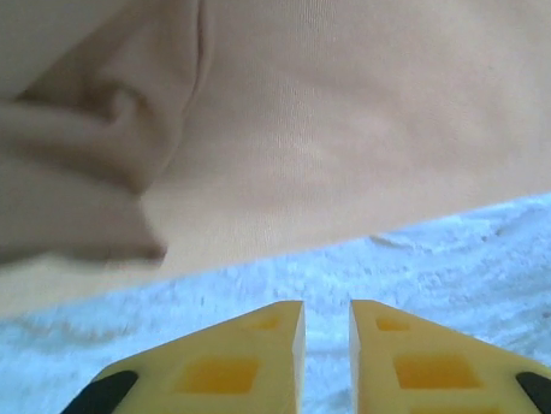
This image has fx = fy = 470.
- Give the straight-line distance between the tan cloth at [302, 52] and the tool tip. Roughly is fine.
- 6 cm away.
